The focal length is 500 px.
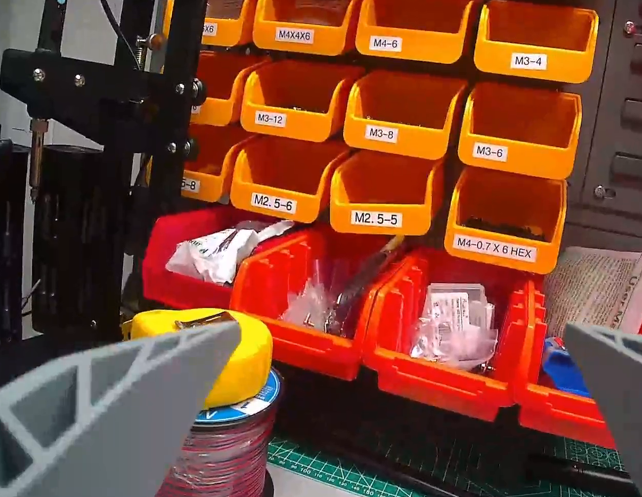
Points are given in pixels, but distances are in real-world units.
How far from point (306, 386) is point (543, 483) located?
22.4 centimetres

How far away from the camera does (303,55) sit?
48.3 cm

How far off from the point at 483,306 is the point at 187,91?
0.30 metres

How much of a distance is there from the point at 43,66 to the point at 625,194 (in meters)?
0.48

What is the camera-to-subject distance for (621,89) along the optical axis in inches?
15.44

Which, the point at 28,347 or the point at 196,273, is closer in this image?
the point at 196,273

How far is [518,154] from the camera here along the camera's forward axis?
0.37 meters

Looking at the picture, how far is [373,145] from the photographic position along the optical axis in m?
0.41

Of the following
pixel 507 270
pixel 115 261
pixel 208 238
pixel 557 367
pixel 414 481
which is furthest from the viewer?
pixel 115 261

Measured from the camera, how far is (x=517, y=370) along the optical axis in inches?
11.56

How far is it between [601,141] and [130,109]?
405 mm

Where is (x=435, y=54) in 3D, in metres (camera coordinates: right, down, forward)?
(0.089, -0.153, 0.375)

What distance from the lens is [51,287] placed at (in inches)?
20.82

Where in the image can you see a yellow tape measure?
[236, 352]

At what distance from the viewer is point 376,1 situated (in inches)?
16.48

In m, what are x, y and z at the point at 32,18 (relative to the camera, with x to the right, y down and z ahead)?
(-0.500, -0.380, 0.805)

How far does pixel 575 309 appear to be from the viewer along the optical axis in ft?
1.19

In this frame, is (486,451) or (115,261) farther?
(115,261)

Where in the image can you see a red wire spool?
(216,473)
